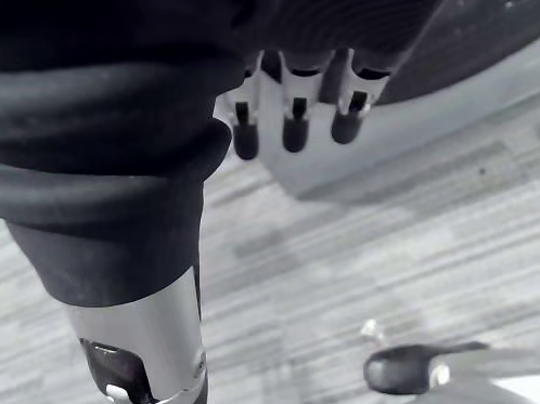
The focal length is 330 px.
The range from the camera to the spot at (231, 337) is 60.7 cm.
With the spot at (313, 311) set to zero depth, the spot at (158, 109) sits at -51.1 cm.
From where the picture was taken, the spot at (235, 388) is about 58.3 cm away.
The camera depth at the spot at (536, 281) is 45.3 cm.
